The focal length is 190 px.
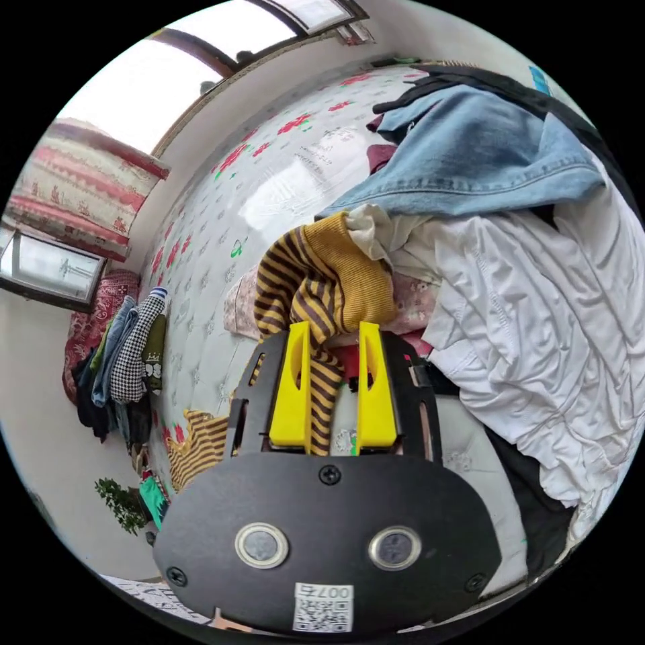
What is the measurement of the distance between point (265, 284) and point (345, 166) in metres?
0.290

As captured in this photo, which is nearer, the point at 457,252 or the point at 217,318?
the point at 457,252

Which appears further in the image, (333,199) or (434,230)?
(333,199)

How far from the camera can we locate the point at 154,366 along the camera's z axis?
50.4cm

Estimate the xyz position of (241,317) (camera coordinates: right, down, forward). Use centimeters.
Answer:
(-13.2, -1.5, 29.6)

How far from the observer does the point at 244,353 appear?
0.307m

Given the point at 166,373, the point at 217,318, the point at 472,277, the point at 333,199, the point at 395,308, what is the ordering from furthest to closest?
the point at 166,373 > the point at 217,318 > the point at 333,199 > the point at 395,308 > the point at 472,277

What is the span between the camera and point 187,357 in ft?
1.386

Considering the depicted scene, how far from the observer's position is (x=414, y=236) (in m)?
0.151

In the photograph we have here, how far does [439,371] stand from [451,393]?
2.6 cm

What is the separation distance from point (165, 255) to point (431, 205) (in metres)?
1.231

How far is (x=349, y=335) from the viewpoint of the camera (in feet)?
0.694

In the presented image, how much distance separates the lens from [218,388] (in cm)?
33.2

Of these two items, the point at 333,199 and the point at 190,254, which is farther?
the point at 190,254

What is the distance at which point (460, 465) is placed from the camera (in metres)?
0.134

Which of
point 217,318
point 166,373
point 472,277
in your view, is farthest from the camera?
point 166,373

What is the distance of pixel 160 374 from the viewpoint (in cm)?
52.0

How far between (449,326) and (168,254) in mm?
1179

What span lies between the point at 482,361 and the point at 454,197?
0.134 meters

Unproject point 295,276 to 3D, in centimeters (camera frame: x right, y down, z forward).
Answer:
(-3.0, -6.0, 21.8)

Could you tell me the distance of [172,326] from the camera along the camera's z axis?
52.5cm

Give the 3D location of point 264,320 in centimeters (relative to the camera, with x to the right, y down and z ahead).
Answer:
(-7.2, -0.7, 23.2)

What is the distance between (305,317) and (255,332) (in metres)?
0.124
